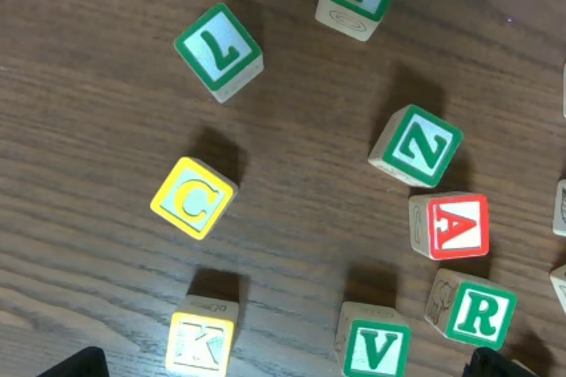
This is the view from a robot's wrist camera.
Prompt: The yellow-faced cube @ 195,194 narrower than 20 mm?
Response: no

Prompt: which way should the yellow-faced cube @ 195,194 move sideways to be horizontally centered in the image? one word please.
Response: right

